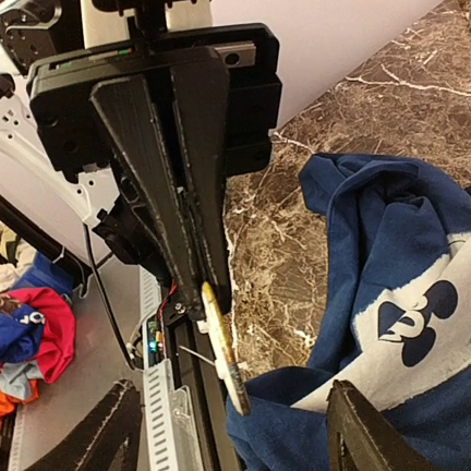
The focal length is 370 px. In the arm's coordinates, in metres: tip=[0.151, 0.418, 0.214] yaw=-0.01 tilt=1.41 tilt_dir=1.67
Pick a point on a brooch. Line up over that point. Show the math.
Brooch: at (224, 349)
Where the gripper would land: (236, 399)
Error right in the image: about 0.006 m (measured parallel to the ground, though from here the point appears left of the landing spot)
Error up in the image: about 0.008 m
Image right, in the arm's axes = (cos(yaw), sin(yaw)) = (cos(-0.01), sin(-0.01)) = (1.000, -0.010)
Image up, in the arm's axes = (-sin(yaw), cos(yaw)) = (0.010, 1.000)
Move = error right * image right + error up * image up = 0.006 * (1.000, -0.010) + 0.008 * (0.010, 1.000) = (0.006, 0.008) m
New position = tip + move = (0.151, 0.418) + (0.006, 0.008) = (0.157, 0.426) m
Distance to move = sqrt(0.006^2 + 0.008^2) = 0.010 m
Lined up already (within 0.02 m)? 0.010 < 0.02, so yes
